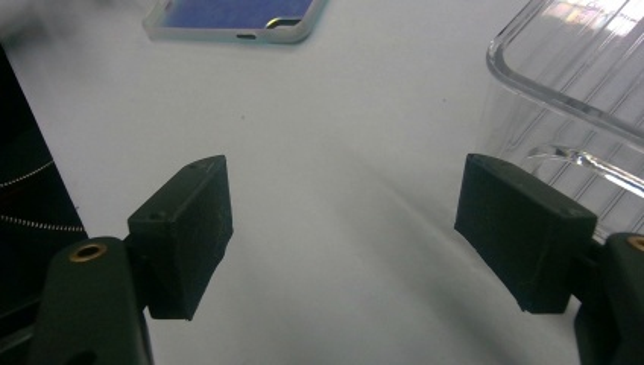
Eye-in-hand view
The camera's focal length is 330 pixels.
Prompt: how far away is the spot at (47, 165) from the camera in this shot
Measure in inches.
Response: Roughly 9.8in

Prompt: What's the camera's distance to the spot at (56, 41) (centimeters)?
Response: Roughly 30.5cm

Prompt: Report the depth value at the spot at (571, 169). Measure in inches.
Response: Roughly 5.1in

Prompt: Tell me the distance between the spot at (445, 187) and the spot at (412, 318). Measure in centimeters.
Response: Roughly 5.6cm

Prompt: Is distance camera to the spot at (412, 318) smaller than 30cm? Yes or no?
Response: Yes

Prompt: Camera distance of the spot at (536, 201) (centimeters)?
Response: Roughly 6.6cm

